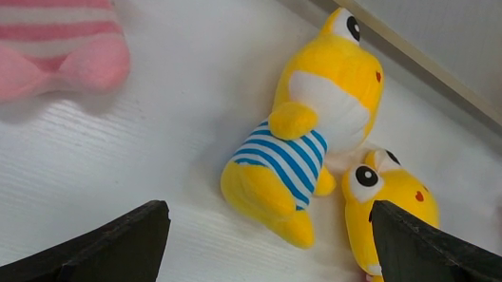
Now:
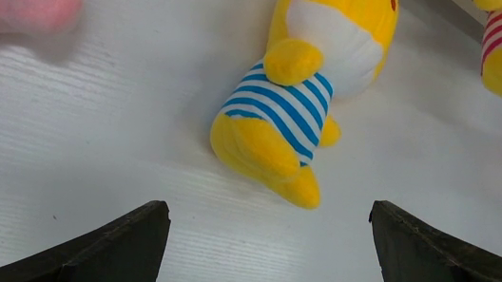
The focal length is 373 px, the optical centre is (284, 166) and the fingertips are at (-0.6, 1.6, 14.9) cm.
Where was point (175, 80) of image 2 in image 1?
[194, 133]
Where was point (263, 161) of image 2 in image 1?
[264, 201]
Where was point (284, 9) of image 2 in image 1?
[287, 79]
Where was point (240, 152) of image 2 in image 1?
[245, 194]
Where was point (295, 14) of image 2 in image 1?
[296, 83]
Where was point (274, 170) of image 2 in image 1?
[273, 209]
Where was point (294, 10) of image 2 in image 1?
[295, 80]
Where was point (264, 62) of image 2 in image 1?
[269, 120]
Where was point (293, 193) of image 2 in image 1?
[289, 232]
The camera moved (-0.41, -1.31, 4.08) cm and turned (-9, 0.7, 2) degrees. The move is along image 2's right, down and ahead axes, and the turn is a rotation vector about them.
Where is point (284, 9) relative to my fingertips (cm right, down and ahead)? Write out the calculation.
In image 1: (287, 79)
Lens distortion: small
Without the rotation = (287, 79) rotated by (9, -0.7, -2) degrees = (278, 14)
Parallax in x = 278 - 284 = -6 px, too small to triangulate
Estimated depth ~ 24.5 cm
Right of the camera = (x - centre x) * depth / focal length = (284 - 284) * 24.5 / 373 = 0.0 cm
Down from the camera = (y - centre y) * depth / focal length = (9 - 166) * 24.5 / 373 = -10.3 cm
From the fingertips = (right, down, depth) - fingertips = (0.0, -10.3, 24.5) - (-0.6, 1.6, 14.9) = (0.6, -11.9, 9.6) cm
Between the fingers? no
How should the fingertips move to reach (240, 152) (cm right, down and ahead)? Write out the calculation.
In image 1: (245, 194)
Lens distortion: small
Without the rotation = (245, 194) rotated by (9, -0.7, -2) degrees = (240, 137)
Parallax in y = 137 - 152 = -15 px
Pixels from centre = 137 - 166 = -29 px
Depth = (focal length * move down - pixels from centre * move ahead) / parallax = (373 * (-1.31) - (-29) * 4.08) / (-15) = (-488.63 - (-118.32)) / (-15) = -370.31 / (-15) = 24.7 cm
Right of the camera = (x - centre x) * depth / focal length = (240 - 284) * 24.7 / 373 = -2.9 cm
Down from the camera = (y - centre y) * depth / focal length = (152 - 166) * 24.7 / 373 = -0.9 cm
From the fingertips = (right, down, depth) - fingertips = (-2.9, -0.9, 24.7) - (-0.6, 1.6, 14.9) = (-2.3, -2.5, 9.8) cm
Between the fingers? no
